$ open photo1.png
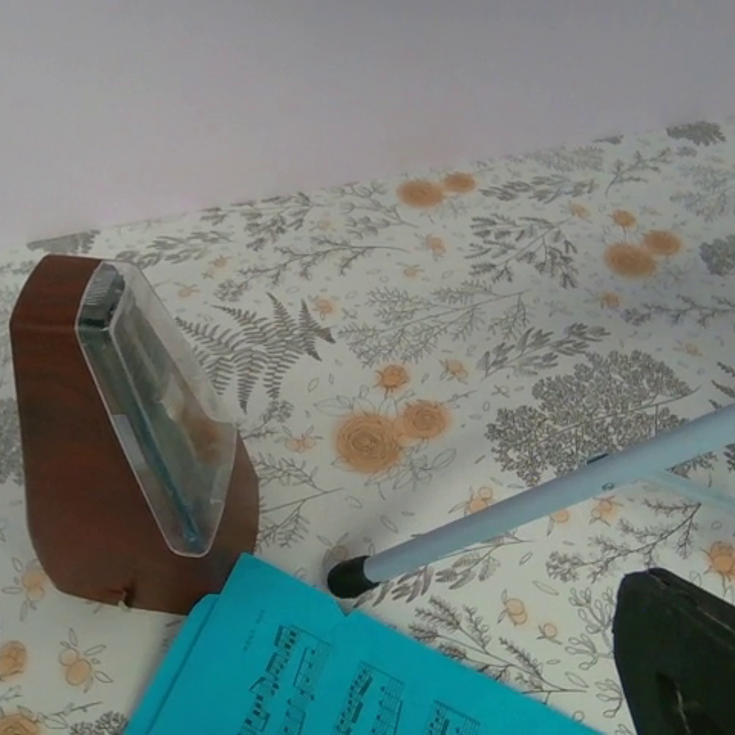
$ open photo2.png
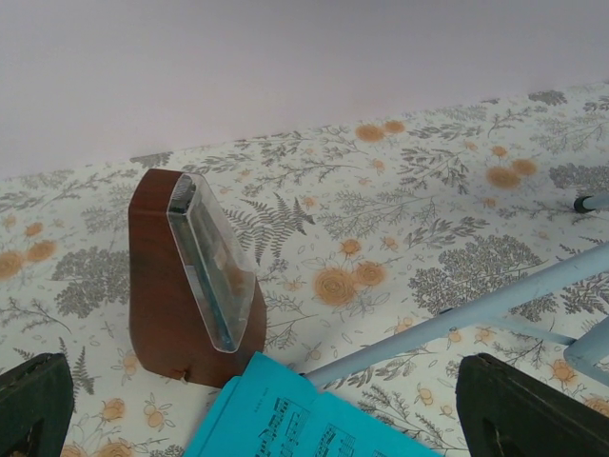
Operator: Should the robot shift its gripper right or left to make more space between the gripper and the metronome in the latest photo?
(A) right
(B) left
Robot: (A)
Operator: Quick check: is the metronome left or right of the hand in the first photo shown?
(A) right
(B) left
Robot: (B)
